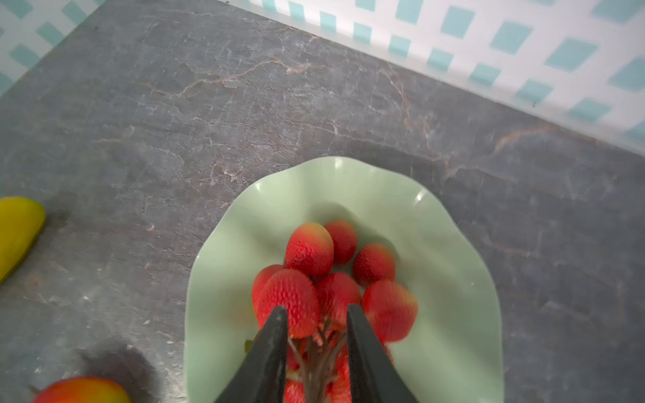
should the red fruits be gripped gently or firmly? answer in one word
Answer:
gently
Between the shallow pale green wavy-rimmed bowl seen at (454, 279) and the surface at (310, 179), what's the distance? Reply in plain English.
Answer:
approx 5.5 inches
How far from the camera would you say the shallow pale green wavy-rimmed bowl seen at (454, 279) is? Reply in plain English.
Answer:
Close to 6.9 inches.
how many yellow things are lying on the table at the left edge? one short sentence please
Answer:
there's one yellow thing at the left edge.
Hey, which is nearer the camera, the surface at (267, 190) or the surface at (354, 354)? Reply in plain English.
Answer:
The surface at (354, 354) sits closer.
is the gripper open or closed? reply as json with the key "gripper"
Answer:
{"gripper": "open"}
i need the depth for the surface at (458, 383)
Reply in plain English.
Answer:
Around 6.1 inches.
